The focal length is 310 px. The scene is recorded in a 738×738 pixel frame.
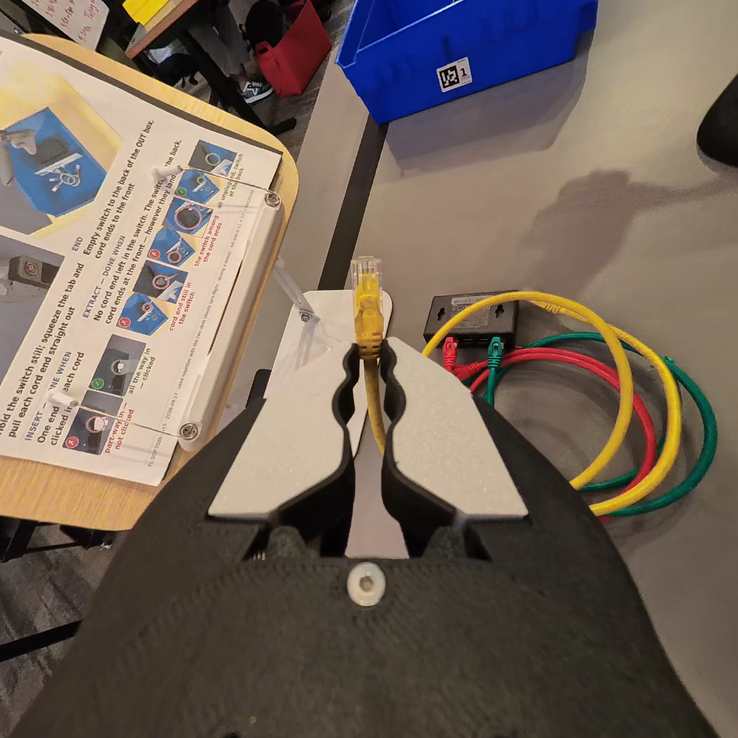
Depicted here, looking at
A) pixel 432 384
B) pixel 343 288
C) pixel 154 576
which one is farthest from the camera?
pixel 343 288

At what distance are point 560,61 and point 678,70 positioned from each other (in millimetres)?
119

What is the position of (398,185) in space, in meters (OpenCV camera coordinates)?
(0.041, -0.260, 0.438)

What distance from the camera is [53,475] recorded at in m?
0.205

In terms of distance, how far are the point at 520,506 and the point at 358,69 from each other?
1.822 ft

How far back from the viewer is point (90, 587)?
1.669 m

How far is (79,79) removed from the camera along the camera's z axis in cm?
23.8

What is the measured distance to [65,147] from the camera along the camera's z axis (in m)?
0.230

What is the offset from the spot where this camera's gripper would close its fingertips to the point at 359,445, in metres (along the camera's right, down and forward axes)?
(-0.010, 0.097, 0.206)

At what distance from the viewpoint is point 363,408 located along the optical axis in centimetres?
35.6

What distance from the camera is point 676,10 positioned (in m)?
0.322

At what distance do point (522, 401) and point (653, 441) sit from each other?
92 millimetres

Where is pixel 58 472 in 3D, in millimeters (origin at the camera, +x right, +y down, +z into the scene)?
(-207, 69, 206)

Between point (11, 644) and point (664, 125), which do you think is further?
point (11, 644)

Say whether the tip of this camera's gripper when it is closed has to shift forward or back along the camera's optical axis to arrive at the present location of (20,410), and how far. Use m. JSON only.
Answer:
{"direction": "forward", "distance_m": 0.061}

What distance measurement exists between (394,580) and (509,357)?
0.269 meters

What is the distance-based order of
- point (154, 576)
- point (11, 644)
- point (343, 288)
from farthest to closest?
point (11, 644) → point (343, 288) → point (154, 576)

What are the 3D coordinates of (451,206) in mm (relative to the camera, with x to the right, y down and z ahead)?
(103, -202, 385)

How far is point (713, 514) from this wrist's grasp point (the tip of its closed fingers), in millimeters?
266

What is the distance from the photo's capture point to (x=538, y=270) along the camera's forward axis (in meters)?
0.312

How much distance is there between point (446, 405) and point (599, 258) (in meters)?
0.299

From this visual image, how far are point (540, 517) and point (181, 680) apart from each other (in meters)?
0.064

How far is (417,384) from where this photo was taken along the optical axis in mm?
99

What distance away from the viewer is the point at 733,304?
0.236 metres

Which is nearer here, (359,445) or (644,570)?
(644,570)

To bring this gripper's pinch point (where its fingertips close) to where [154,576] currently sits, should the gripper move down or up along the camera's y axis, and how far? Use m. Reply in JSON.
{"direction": "down", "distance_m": 0.046}

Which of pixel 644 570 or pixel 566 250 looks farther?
pixel 566 250
